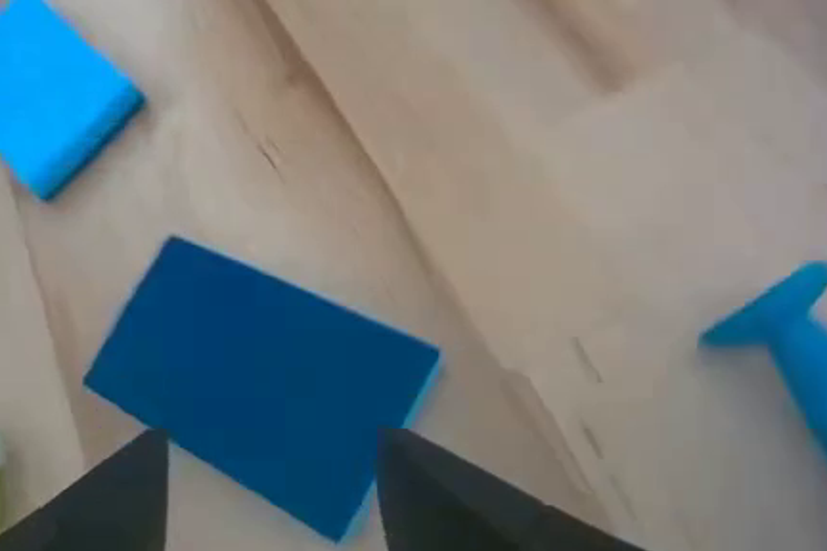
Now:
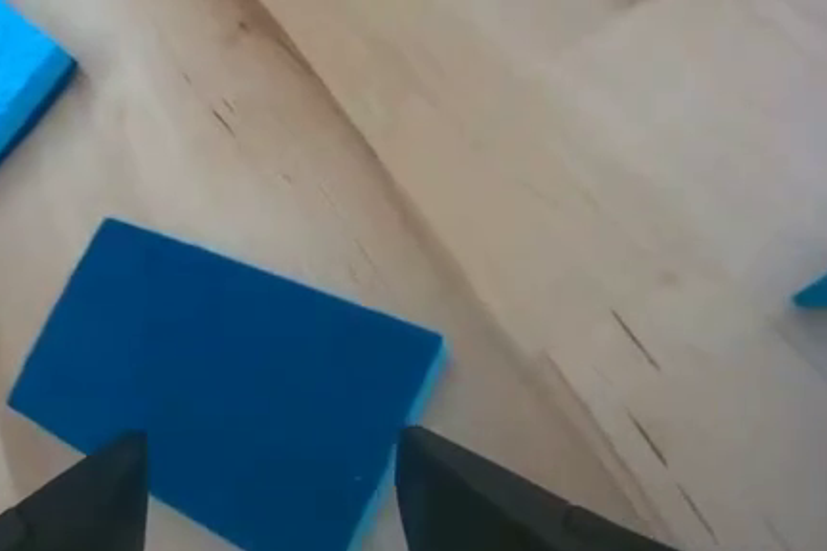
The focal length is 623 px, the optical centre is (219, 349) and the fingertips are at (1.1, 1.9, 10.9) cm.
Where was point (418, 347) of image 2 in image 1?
[419, 358]
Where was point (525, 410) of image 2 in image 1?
[501, 411]
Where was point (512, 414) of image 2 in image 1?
[490, 413]
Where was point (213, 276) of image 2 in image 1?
[256, 290]
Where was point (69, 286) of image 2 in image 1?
[138, 291]
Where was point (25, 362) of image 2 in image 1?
[100, 350]
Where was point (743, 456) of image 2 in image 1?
[659, 454]
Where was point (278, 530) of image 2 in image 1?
[302, 491]
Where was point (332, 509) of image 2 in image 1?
[345, 478]
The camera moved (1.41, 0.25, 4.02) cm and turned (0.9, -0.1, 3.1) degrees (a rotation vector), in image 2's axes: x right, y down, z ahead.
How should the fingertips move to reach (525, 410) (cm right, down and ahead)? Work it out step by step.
In image 1: (501, 411)
Lens distortion: small
Corrected for the turn = (501, 411) rotated by (-0.9, 0.1, -3.1) degrees = (506, 406)
Disparity in x = 506 - 525 = -19 px
Pixels from centre = 506 - 219 = 287 px
Depth = (focal length * move right - pixels from centre * move ahead) / disparity = (623 * 1.41 - 287 * 4.02) / (-19) = (878.43 - 1153.74) / (-19) = -275.31 / (-19) = 14.5 cm
Right of the camera = (x - centre x) * depth / focal length = (525 - 219) * 14.5 / 623 = 7.1 cm
Down from the camera = (y - centre y) * depth / focal length = (410 - 349) * 14.5 / 623 = 1.4 cm
Offset = (right, down, depth) - fingertips = (7.1, 1.4, 14.5) - (1.1, 1.9, 10.9) = (6.0, -0.5, 3.6) cm
Between the fingers? no
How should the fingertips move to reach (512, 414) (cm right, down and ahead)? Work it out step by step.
In image 1: (490, 413)
Lens distortion: small
Corrected for the turn = (490, 413) rotated by (-0.9, 0.1, -3.1) degrees = (495, 408)
Disparity in x = 495 - 512 = -17 px
Pixels from centre = 495 - 219 = 276 px
Depth = (focal length * move right - pixels from centre * move ahead) / disparity = (623 * 1.41 - 276 * 4.02) / (-17) = (878.43 - 1109.52) / (-17) = -231.09 / (-17) = 13.6 cm
Right of the camera = (x - centre x) * depth / focal length = (512 - 219) * 13.6 / 623 = 6.4 cm
Down from the camera = (y - centre y) * depth / focal length = (414 - 349) * 13.6 / 623 = 1.4 cm
Offset = (right, down, depth) - fingertips = (6.4, 1.4, 13.6) - (1.1, 1.9, 10.9) = (5.3, -0.5, 2.7) cm
Between the fingers? no
